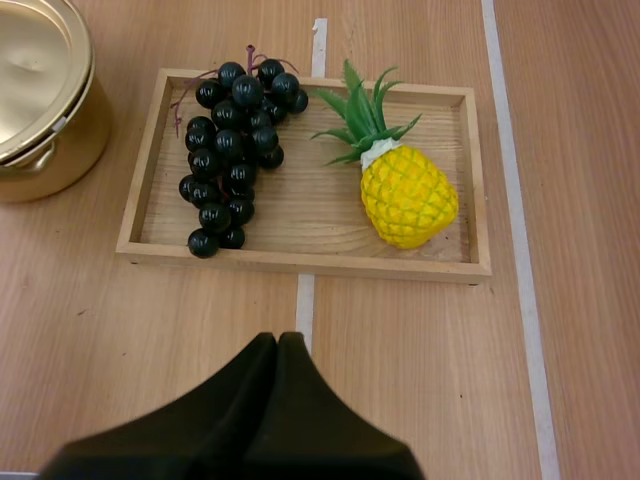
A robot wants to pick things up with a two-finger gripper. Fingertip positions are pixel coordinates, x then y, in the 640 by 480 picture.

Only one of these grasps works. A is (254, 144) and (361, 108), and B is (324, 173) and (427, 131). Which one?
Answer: B

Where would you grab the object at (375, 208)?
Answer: [[341, 202], [446, 171]]

